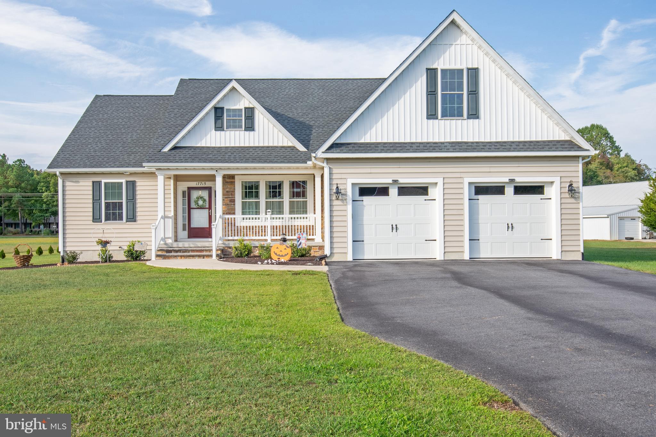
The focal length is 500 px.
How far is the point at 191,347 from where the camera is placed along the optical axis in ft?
18.2

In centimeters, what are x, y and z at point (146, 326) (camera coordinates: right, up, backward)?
(-239, -142, -656)

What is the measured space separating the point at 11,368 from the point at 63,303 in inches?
148

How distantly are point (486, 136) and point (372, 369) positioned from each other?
11.8 metres

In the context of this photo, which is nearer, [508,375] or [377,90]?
[508,375]

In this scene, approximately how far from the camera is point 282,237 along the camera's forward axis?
15375 mm

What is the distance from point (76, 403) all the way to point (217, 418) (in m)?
1.20

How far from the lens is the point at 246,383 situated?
4.40 meters

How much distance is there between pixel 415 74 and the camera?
589 inches

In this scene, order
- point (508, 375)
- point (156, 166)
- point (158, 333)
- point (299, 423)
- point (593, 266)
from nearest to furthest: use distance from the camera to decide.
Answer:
1. point (299, 423)
2. point (508, 375)
3. point (158, 333)
4. point (593, 266)
5. point (156, 166)

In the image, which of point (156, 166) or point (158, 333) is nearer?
point (158, 333)

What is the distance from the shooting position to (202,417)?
3.72 meters

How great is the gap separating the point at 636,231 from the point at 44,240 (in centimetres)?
5525

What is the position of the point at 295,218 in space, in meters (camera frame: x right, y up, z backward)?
(-1.10, -0.01, -16.95)

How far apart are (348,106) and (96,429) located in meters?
17.5

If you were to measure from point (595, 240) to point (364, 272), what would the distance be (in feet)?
132

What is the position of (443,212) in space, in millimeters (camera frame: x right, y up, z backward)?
(3391, 179, -14727)

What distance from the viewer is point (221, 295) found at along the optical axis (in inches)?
358

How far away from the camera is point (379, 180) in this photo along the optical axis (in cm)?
1480

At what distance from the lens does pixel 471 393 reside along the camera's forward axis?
420cm

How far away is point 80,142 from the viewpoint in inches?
748

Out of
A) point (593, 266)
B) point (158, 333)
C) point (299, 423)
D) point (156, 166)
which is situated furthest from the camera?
point (156, 166)
